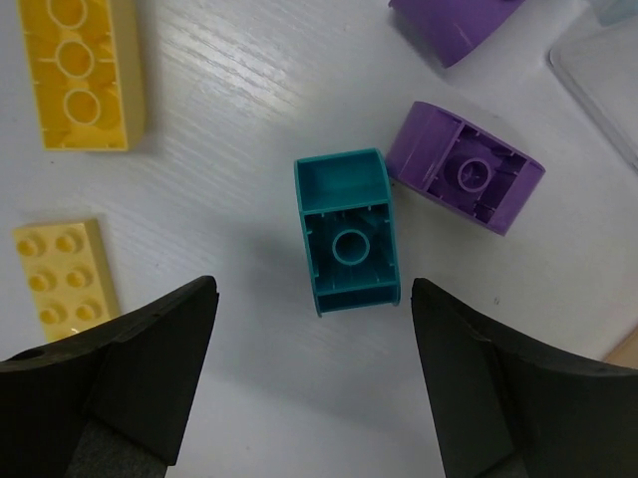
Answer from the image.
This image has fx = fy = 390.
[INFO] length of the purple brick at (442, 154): 0.058 m.
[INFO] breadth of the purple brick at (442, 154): 0.031 m.
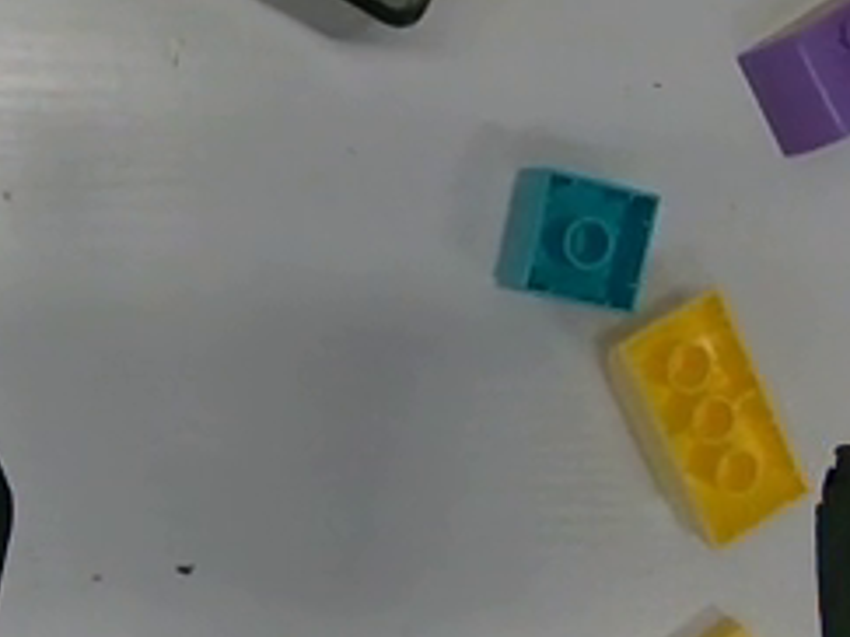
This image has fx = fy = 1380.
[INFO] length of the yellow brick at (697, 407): 0.063 m.
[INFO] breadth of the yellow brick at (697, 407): 0.036 m.
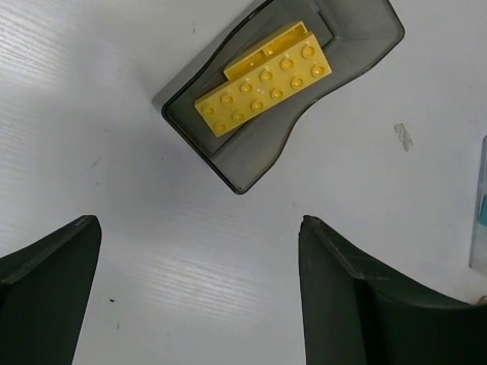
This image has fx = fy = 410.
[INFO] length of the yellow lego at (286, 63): 0.094 m.
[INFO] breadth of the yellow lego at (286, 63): 0.042 m.
